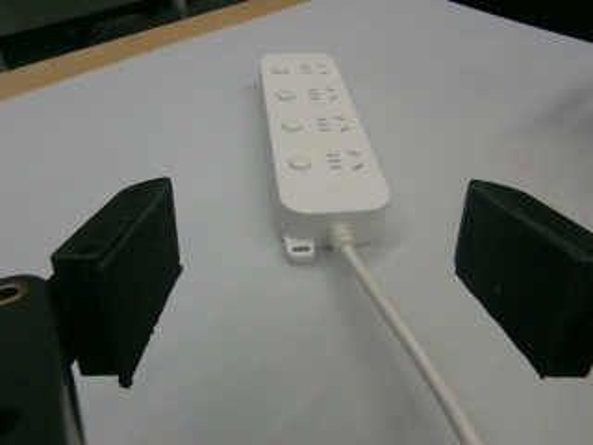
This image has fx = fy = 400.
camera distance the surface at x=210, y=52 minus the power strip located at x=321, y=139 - 6in
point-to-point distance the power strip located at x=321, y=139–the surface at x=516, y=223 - 8in
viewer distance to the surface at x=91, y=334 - 3in
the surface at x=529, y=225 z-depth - 3in
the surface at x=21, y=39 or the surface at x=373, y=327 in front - the surface at x=373, y=327
